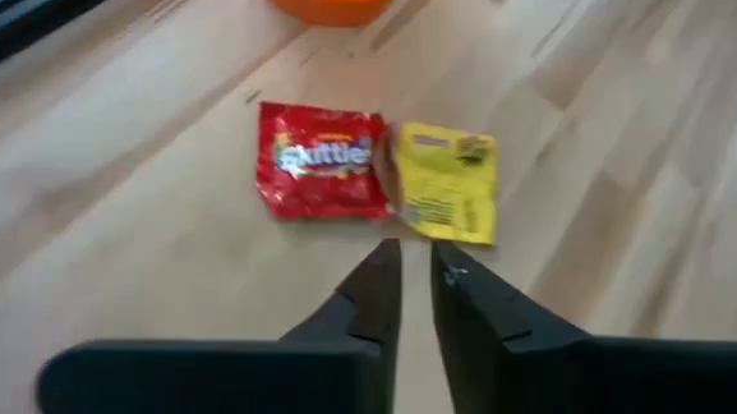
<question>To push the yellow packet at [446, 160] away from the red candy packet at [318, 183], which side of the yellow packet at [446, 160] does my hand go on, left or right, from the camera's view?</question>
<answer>left</answer>
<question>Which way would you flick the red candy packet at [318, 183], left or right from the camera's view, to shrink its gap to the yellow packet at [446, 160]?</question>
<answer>right</answer>
